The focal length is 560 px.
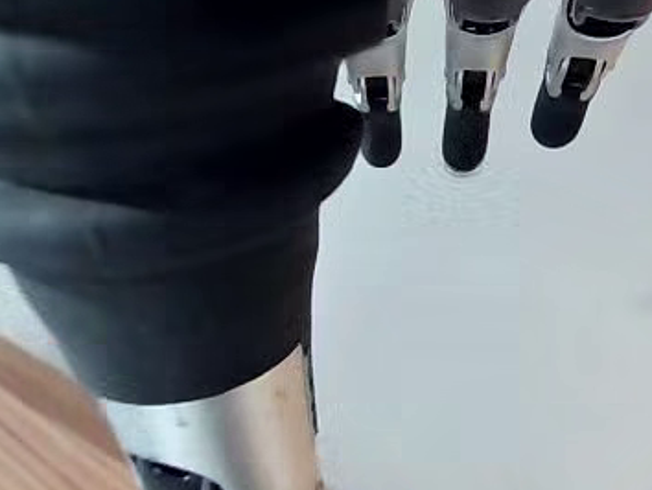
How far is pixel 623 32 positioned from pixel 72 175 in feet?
0.41

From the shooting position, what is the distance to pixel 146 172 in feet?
0.18

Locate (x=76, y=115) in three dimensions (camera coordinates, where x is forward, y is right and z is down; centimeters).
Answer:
(5.0, -2.1, -1.1)

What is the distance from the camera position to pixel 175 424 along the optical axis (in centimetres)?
6.9

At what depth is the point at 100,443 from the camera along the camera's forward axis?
359 mm

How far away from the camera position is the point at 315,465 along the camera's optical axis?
0.272 ft

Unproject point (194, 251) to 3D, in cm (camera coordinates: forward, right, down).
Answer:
(5.8, -1.3, 0.1)

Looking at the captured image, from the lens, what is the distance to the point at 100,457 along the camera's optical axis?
0.35 m

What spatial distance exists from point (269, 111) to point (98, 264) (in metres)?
0.02

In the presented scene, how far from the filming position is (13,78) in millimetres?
49

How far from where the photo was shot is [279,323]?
68 millimetres

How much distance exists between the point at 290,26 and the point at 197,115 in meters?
0.01

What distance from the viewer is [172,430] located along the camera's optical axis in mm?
69

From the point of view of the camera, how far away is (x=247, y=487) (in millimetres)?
74

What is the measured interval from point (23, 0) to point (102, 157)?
13 millimetres

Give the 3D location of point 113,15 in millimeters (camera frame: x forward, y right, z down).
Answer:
(46, -16, -18)

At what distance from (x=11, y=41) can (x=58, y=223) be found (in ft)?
0.05
